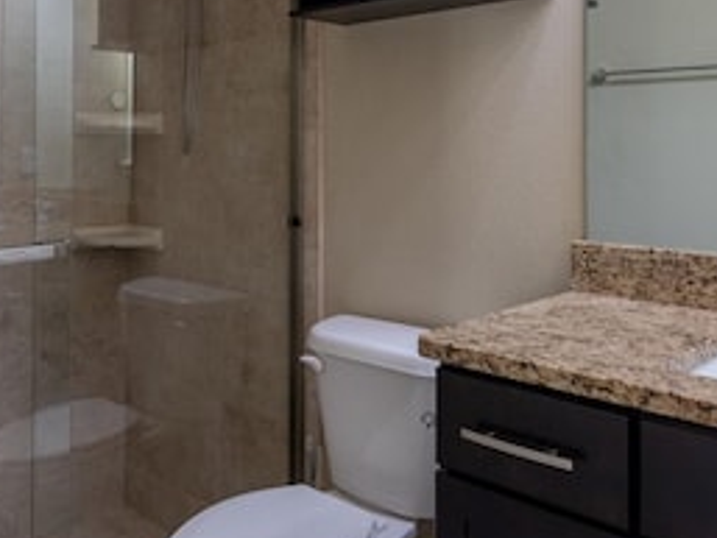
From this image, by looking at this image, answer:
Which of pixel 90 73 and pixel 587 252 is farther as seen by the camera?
pixel 90 73

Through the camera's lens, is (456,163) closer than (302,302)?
Yes

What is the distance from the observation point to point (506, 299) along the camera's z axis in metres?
1.74

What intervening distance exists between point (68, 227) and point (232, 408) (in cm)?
69

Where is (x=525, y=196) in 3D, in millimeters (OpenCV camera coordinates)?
(345, -158, 1677)

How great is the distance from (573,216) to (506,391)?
2.00 feet

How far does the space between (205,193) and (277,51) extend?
0.45 metres

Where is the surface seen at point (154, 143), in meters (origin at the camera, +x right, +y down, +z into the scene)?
(-0.58, -0.36, 2.20)

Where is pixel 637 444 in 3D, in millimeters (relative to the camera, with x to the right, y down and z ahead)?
(334, 207, 1007)

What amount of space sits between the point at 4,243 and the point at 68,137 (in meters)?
0.36

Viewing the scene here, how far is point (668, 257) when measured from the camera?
148 centimetres

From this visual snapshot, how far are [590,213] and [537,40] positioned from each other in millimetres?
375

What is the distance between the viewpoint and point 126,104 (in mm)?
2165

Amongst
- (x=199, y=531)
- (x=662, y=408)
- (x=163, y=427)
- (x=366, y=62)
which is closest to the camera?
(x=662, y=408)

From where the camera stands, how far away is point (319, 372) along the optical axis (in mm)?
1758

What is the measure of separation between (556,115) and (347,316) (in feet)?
2.25

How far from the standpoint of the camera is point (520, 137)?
1.67m

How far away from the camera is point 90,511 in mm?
2263

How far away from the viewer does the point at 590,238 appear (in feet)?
5.20

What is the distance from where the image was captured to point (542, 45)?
5.33 feet

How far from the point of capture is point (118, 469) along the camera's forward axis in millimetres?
2302

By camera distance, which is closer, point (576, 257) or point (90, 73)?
point (576, 257)

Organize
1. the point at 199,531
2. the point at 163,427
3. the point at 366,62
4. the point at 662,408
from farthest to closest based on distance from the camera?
the point at 163,427 > the point at 366,62 > the point at 199,531 > the point at 662,408
